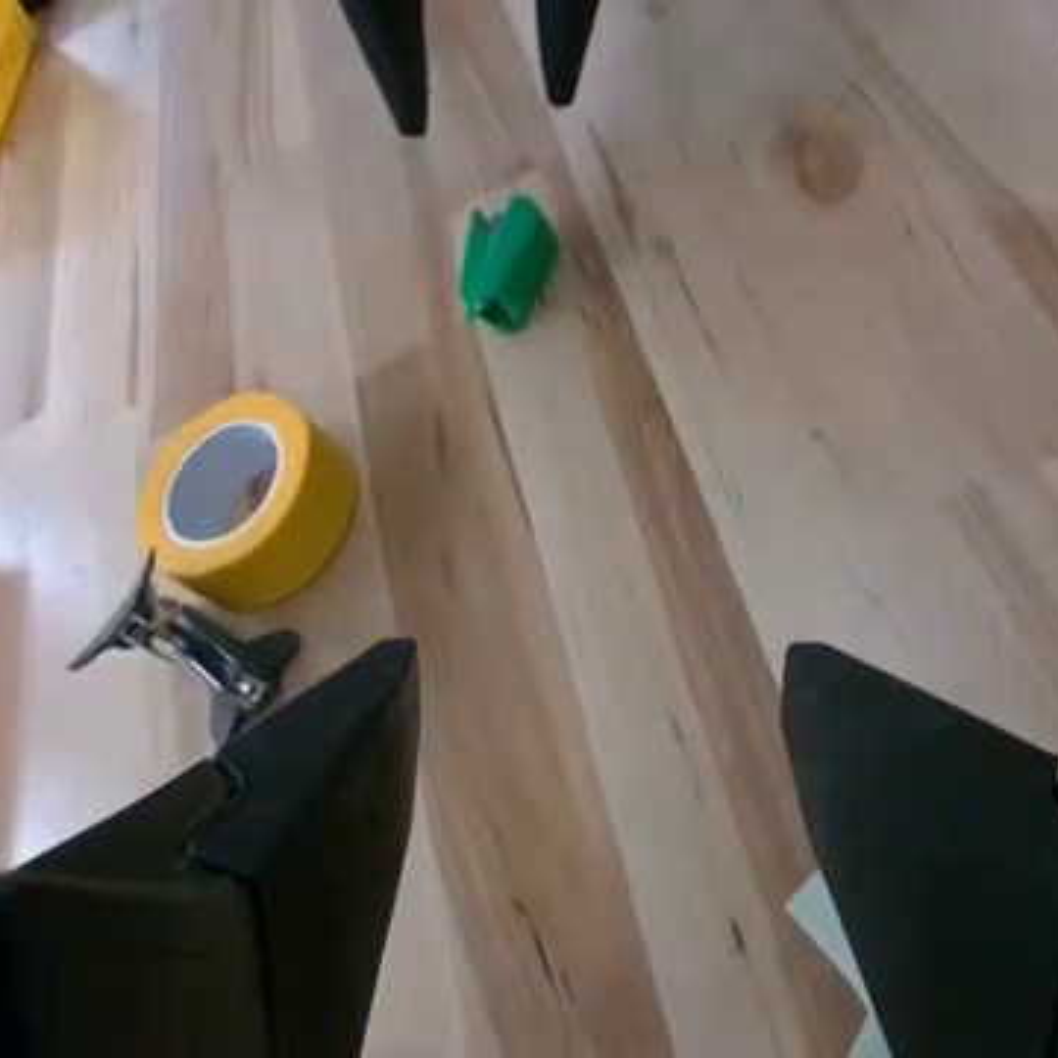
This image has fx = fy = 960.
position of the stapler wrt camera, x right, y down, z forward, units inches? (-0.1, -3.2, 11.1)
With the camera at the origin and axes x right, y down, z forward, what are the coordinates of the yellow tape roll in inches? (-3.0, -0.4, 10.7)
